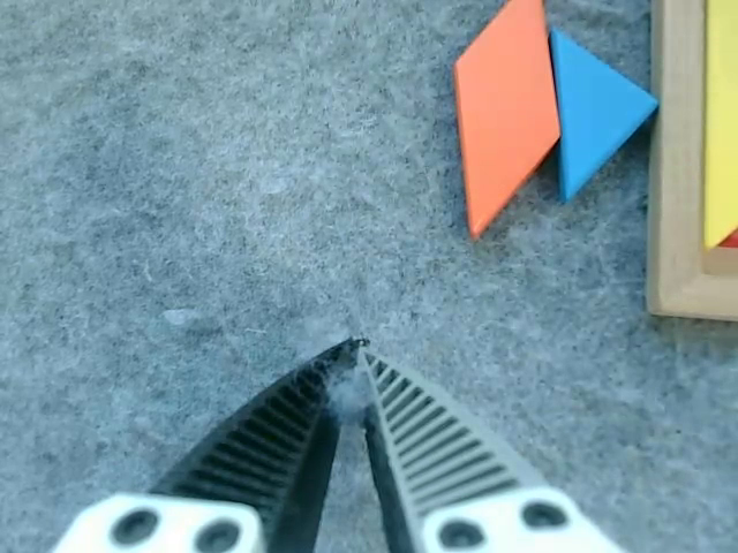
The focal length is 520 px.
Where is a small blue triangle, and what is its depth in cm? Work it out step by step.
Location: (603, 108)
Endpoints: (560, 115), (655, 109)
Apparent span = √((655 - 560)² + (115 - 109)²) = 95 px
Physical span ≈ 2.3 cm
Depth = focal length · physical span / apparent span = 520 · 2.3 / 95 = 12.6 cm
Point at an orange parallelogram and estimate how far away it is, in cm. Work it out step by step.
Location: (503, 75)
Endpoints: (458, 122), (558, 112)
Apparent span = √((558 - 458)² + (122 - 112)²) = 100 px
Physical span ≈ 2.5 cm
Depth = focal length · physical span / apparent span = 520 · 2.5 / 100 = 13.0 cm
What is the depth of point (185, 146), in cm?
16.0
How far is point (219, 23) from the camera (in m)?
0.166
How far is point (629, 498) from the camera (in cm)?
12.5
